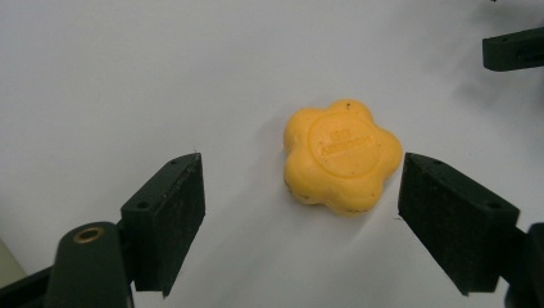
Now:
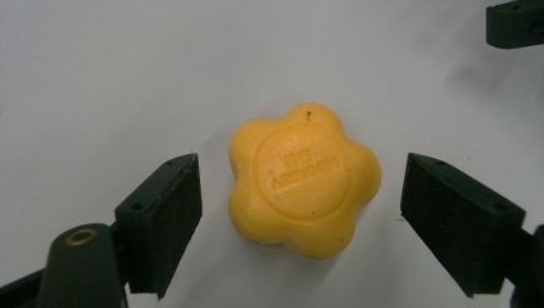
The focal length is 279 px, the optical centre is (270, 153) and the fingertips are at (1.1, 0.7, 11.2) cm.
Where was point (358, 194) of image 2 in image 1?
[385, 163]
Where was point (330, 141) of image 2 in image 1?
[364, 125]
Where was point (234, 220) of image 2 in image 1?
[289, 177]
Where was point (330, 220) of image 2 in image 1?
[365, 178]
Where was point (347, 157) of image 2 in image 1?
[377, 136]
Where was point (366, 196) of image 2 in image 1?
[391, 166]
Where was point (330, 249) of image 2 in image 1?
[364, 202]
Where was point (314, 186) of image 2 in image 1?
[353, 155]
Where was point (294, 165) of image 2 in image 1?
[338, 139]
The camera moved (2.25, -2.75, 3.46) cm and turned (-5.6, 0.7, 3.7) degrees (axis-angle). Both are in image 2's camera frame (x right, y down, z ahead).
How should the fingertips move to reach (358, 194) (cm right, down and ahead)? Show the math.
In image 1: (385, 163)
Lens distortion: small
Corrected for the turn = (385, 163) rotated by (5.6, -0.7, -3.7) degrees = (381, 128)
Parallax in y = 128 − 194 = -66 px
Pixels from centre = 128 − 153 = -25 px
Depth = (focal length × move down − pixels from centre × move ahead) ÷ parallax = (279 × (-2.75) − (-25) × 3.46) ÷ (-66) = (-767.25 − (-86.5)) ÷ (-66) = -680.75 ÷ (-66) = 10.3 cm
Right of the camera = (x − centre x) × depth ÷ focal length = (358 − 270) × 10.3 ÷ 279 = 3.2 cm
Down from the camera = (y − centre y) × depth ÷ focal length = (194 − 153) × 10.3 ÷ 279 = 1.5 cm
From the fingertips = (right, down, depth) − fingertips = (3.2, 1.5, 10.3) − (1.1, 0.7, 11.2) = (2.1, 0.8, -0.9) cm
Between the fingers? maybe
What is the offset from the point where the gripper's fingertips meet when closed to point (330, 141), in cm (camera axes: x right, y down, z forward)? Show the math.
In image 1: (364, 125)
Lens distortion: small
Corrected for the turn = (364, 125) rotated by (5.6, -0.7, -3.7) degrees = (359, 91)
Parallax in y = 91 − 141 = -50 px
Pixels from centre = 91 − 153 = -62 px
Depth = (focal length × move down − pixels from centre × move ahead) ÷ parallax = (279 × (-2.75) − (-62) × 3.46) ÷ (-50) = (-767.25 − (-214.52)) ÷ (-50) = -552.73 ÷ (-50) = 11.1 cm
Right of the camera = (x − centre x) × depth ÷ focal length = (330 − 270) × 11.1 ÷ 279 = 2.4 cm
Down from the camera = (y − centre y) × depth ÷ focal length = (141 − 153) × 11.1 ÷ 279 = -0.5 cm
From the fingertips = (right, down, depth) − fingertips = (2.4, -0.5, 11.1) − (1.1, 0.7, 11.2) = (1.3, -1.2, -0.1) cm
Between the fingers? maybe
